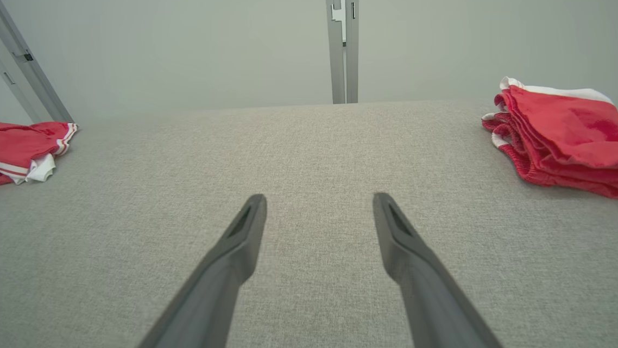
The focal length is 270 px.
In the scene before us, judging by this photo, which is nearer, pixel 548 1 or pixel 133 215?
pixel 133 215

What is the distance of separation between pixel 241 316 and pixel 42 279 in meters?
0.204

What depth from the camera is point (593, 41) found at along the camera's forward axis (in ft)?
1.989

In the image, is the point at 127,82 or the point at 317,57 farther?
the point at 127,82

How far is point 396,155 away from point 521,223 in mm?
137

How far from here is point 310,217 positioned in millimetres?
252

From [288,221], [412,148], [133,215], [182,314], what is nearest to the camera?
[182,314]

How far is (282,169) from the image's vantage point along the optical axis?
1.029ft

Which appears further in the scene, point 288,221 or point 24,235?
point 24,235

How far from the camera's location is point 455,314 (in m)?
0.061

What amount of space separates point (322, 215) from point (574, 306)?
19.1 centimetres

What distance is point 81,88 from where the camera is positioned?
886 millimetres

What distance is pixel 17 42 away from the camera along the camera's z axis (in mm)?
789

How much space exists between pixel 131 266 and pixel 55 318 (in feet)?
0.227

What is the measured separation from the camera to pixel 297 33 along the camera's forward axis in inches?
27.91

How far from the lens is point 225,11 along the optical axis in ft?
2.305

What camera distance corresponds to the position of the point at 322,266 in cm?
21.3

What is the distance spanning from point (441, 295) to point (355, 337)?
13.5 centimetres

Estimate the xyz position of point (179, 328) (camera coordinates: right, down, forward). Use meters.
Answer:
(-0.028, 0.034, 0.057)

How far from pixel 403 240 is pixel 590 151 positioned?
0.820 ft

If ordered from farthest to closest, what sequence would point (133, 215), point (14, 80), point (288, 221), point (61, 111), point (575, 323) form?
1. point (61, 111)
2. point (14, 80)
3. point (133, 215)
4. point (288, 221)
5. point (575, 323)

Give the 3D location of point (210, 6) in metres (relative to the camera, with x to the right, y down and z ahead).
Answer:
(-0.257, -0.437, 0.700)

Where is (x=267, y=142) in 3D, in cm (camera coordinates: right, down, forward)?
(-5.6, -4.3, 37.2)
